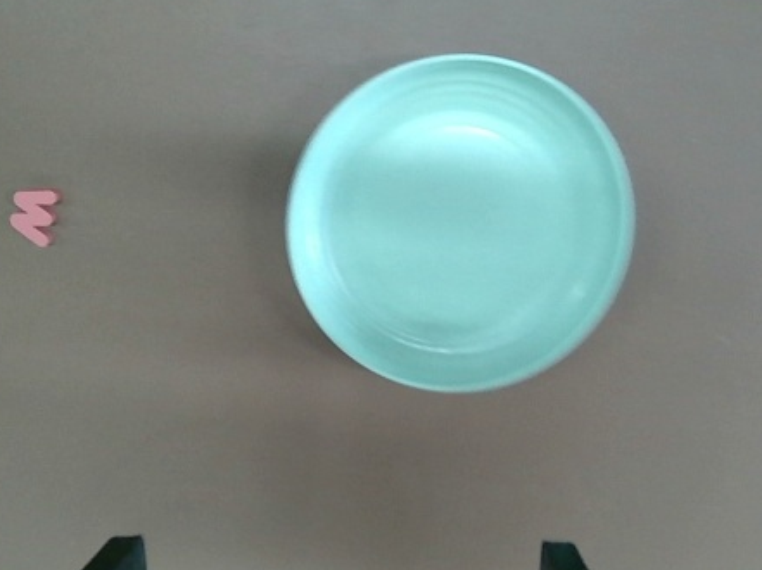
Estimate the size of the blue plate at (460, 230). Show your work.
True size ≈ 20.0 cm
Edges: (287, 223), (633, 223)
Apparent size = 633 − 287 = 346 px
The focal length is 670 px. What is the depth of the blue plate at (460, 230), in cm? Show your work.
Distance = focal length × true size / apparent size = 670 × 20.0 / 346 = 38.7 cm
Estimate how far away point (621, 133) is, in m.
0.396
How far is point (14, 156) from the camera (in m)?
0.397
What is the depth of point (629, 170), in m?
0.404
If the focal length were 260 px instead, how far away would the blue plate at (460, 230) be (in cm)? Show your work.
Distance = focal length × true size / apparent size = 260 × 20.0 / 346 = 15.0 cm
